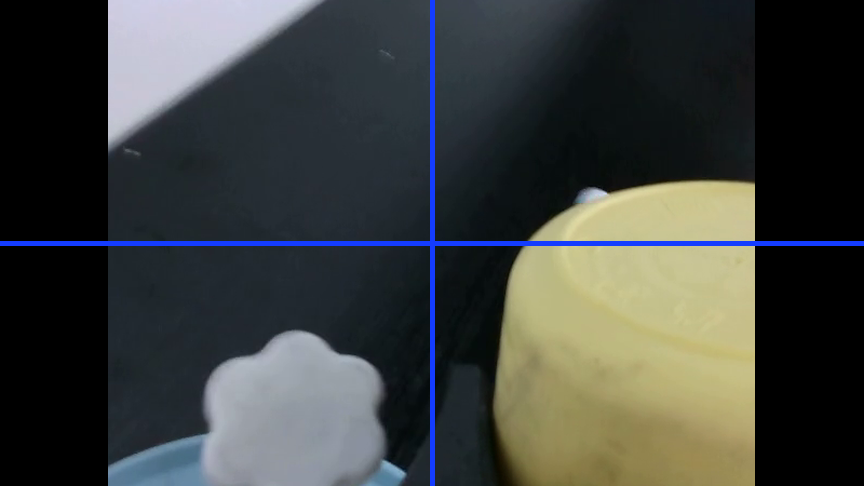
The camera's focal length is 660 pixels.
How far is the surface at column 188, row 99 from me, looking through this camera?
It's roughly 37.7 cm from the lens.

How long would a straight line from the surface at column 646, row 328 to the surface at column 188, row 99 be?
I get 35.5 cm.

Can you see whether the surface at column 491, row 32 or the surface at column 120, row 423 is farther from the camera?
Farther: the surface at column 491, row 32

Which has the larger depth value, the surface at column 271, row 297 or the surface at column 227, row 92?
Farther: the surface at column 227, row 92

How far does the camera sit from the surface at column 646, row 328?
7.6 cm or so.

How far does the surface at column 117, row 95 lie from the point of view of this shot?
Roughly 33.0 cm from the viewpoint.

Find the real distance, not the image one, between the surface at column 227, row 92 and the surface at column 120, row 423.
I'd say 20.9 cm.

